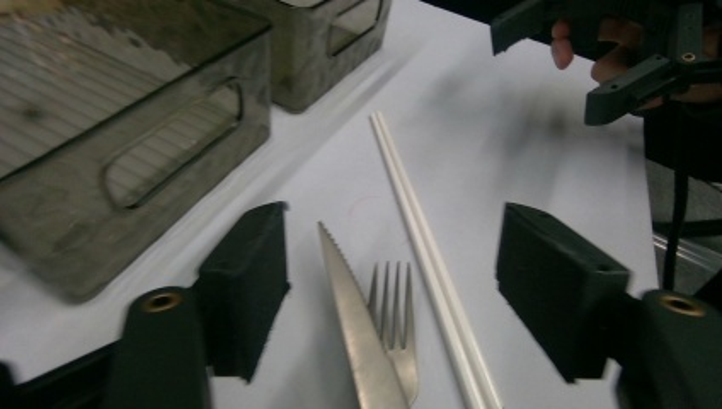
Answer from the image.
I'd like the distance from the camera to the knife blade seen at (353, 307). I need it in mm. 164 millimeters
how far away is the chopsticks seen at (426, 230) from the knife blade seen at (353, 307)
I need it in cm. 8.0 centimeters
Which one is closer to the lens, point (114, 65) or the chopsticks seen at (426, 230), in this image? the chopsticks seen at (426, 230)
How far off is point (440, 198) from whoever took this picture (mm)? 244 millimeters
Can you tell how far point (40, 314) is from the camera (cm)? 15.9 centimeters
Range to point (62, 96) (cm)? 24.5 centimeters
